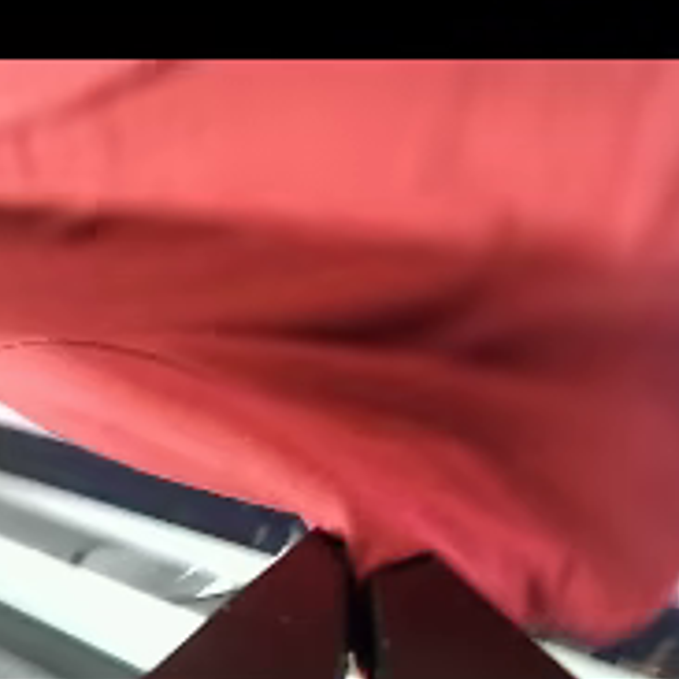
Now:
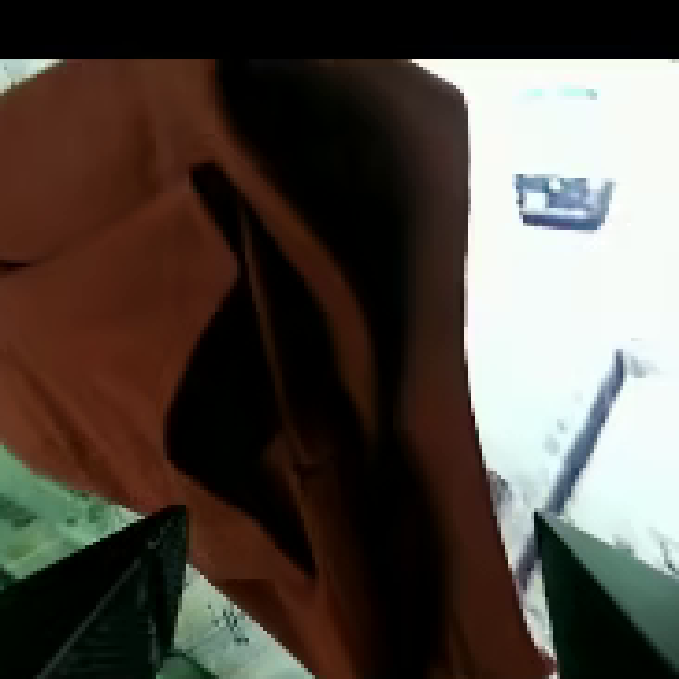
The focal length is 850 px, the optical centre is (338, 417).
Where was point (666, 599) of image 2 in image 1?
on the gripper
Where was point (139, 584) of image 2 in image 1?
on the gripper
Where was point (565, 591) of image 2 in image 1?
on the gripper
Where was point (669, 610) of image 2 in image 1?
on the gripper
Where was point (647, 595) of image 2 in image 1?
on the gripper
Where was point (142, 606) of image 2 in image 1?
on the gripper
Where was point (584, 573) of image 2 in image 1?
on the gripper
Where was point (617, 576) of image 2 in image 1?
on the gripper
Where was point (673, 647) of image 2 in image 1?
on the gripper
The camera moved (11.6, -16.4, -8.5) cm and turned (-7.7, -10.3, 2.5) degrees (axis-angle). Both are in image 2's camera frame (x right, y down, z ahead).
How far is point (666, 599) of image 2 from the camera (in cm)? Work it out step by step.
In image 1: it moves with the camera, so can't triangulate
Estimated depth ≈ 12.4 cm
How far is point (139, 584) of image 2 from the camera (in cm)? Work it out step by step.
In image 1: it moves with the camera, so can't triangulate
Estimated depth ≈ 13.8 cm
